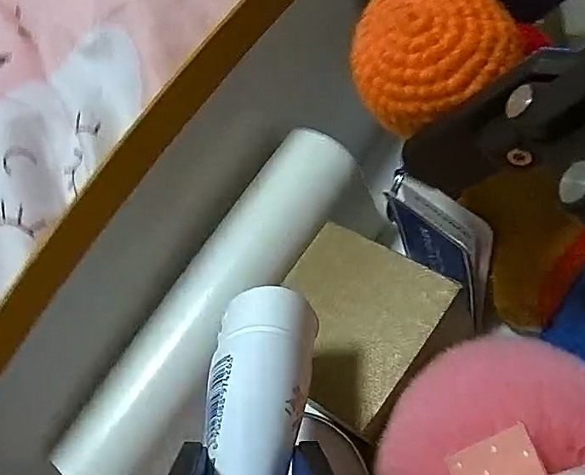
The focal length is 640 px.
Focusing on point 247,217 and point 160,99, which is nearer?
point 160,99

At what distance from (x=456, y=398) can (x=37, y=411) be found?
0.138m

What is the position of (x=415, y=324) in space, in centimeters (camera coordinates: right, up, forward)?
(4.0, -2.8, 20.1)

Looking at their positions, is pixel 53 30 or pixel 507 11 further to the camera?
pixel 53 30

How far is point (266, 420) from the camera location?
0.469 feet

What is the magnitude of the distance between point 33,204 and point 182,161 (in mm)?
159

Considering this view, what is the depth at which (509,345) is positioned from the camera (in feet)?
0.588

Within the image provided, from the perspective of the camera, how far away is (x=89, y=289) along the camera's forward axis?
20.2 centimetres

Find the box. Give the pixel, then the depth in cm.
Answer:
(218, 59), 20.8 cm

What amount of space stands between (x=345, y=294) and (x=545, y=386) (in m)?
0.077

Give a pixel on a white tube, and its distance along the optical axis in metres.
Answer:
(256,399), 0.146 metres

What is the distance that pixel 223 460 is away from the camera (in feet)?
0.449

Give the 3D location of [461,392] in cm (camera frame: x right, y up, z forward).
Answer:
(4.8, -4.3, 17.0)

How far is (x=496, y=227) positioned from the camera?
199 millimetres

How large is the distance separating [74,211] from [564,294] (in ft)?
0.507

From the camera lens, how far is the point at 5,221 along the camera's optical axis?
326 mm

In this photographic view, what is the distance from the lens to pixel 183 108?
0.672 ft

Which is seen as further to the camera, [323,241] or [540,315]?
[323,241]

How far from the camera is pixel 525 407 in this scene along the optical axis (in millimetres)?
160
